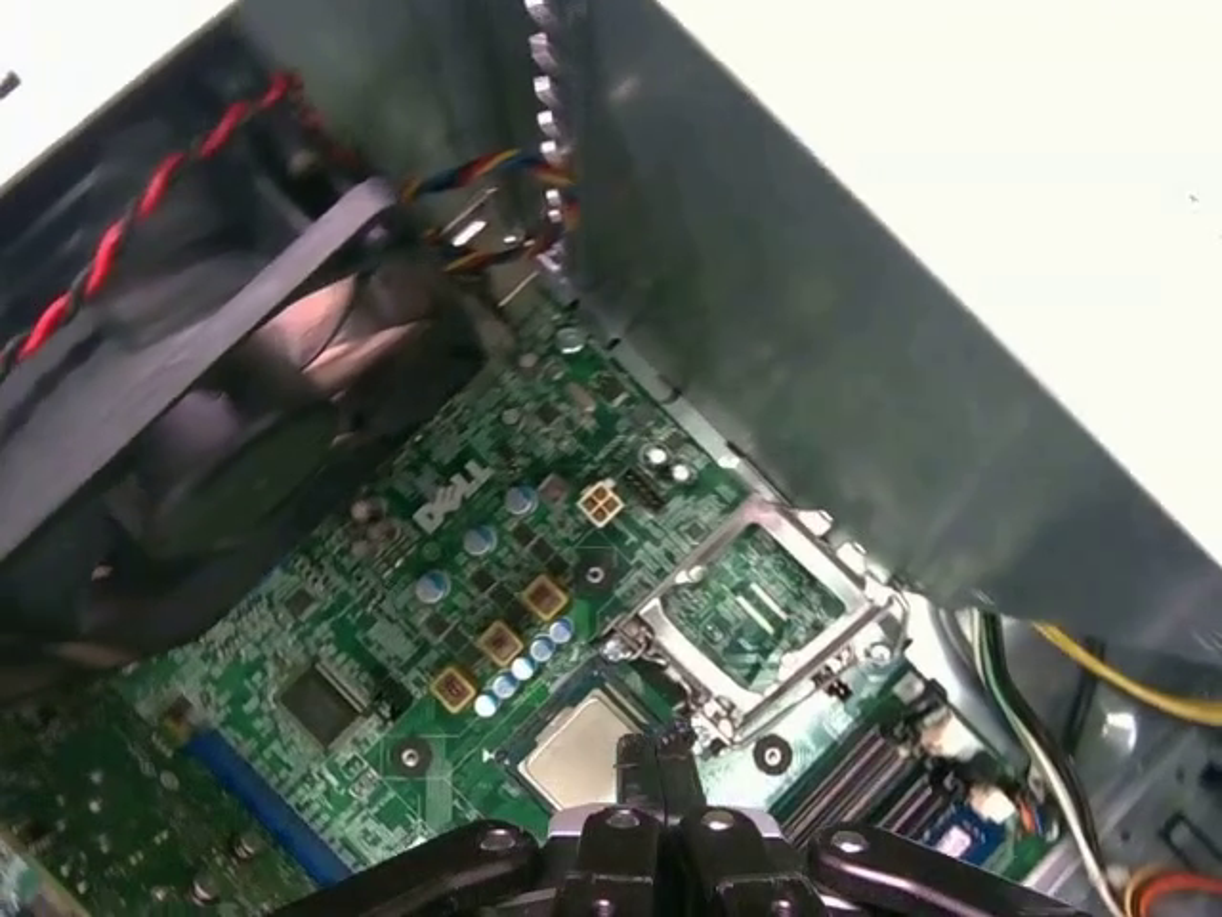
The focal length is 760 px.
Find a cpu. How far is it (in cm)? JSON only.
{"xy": [577, 751], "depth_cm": 21.5}
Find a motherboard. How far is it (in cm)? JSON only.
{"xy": [365, 633], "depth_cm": 22.1}
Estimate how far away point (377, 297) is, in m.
0.128
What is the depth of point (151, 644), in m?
0.151
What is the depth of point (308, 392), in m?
0.123
